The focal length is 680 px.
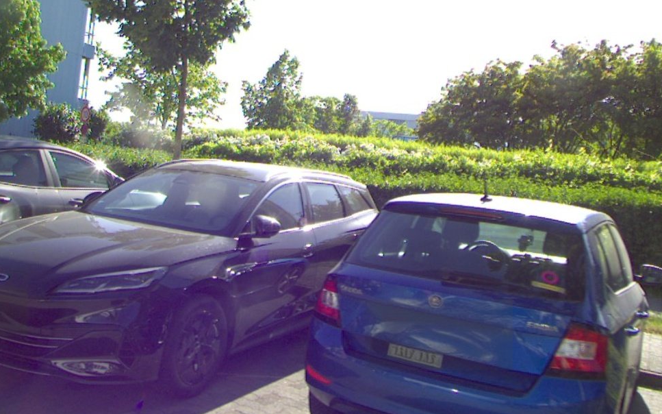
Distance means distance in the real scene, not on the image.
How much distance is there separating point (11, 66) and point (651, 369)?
33.9 m

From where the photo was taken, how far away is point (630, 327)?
141 inches

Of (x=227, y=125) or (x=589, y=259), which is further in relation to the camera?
(x=227, y=125)

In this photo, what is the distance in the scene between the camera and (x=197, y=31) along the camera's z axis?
1146 centimetres

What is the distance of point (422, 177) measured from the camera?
14.5 metres

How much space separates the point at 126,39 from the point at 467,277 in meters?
8.75

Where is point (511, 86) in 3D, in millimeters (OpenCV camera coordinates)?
(7429, -4817, 28495)

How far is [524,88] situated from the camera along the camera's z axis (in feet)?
86.0

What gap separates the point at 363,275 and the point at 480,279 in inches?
24.2

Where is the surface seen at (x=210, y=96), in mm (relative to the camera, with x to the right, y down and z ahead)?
(-5144, -4467, 28257)

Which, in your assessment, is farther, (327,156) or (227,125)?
(227,125)

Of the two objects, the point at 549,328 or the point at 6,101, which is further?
the point at 6,101

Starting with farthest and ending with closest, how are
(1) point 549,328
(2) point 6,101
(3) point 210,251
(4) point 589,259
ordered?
(2) point 6,101 > (3) point 210,251 > (4) point 589,259 > (1) point 549,328

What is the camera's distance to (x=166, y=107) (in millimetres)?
25575

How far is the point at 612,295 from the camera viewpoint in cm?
355

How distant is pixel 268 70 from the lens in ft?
112

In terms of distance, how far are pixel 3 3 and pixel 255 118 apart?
13.1 m

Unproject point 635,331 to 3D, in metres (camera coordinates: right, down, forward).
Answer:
(1.58, 0.62, 3.65)

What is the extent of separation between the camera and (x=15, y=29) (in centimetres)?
3116

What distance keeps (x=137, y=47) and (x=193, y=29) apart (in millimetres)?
1225

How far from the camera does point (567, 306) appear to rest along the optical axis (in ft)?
10.5

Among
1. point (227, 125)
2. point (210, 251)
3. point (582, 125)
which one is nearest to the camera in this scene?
point (210, 251)

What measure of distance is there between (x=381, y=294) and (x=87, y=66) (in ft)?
150
